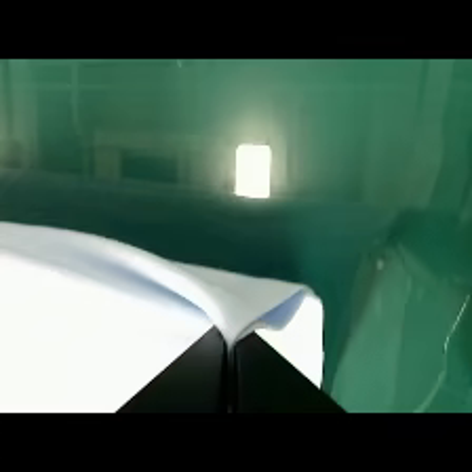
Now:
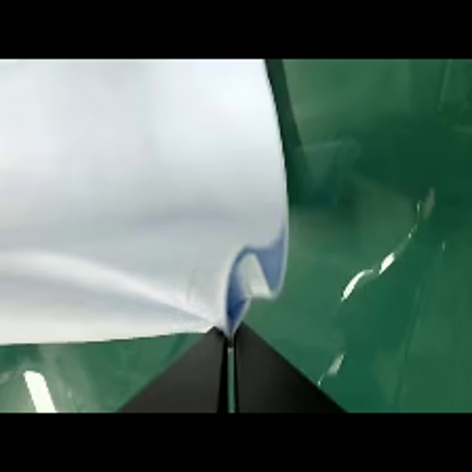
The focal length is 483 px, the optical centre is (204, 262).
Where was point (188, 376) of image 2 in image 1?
on the gripper
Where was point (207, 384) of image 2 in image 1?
on the gripper
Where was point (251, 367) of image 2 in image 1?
on the gripper
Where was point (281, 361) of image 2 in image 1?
on the gripper
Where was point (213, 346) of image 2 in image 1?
on the gripper
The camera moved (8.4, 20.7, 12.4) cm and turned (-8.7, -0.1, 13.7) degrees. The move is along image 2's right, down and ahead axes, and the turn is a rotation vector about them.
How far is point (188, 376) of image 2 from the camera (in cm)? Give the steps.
Same point in image 1: it moves with the camera, so can't triangulate
Depth ≈ 12.1 cm
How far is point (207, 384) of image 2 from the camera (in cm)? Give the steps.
Same point in image 1: it moves with the camera, so can't triangulate
Depth ≈ 11.7 cm
